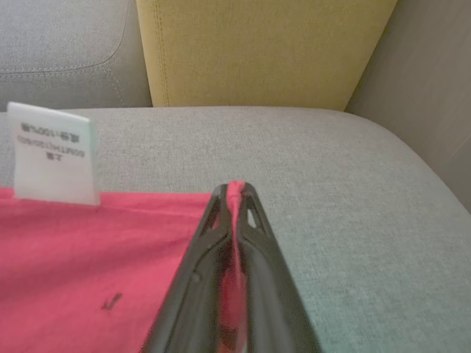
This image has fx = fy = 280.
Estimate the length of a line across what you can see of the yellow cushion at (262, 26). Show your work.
Real size ≈ 29.2 cm
Edges: (140, 26), (384, 26)
Apparent size = 384 − 140 = 244 px
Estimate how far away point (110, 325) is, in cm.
12.6
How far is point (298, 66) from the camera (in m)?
0.352
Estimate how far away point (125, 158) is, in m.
0.217
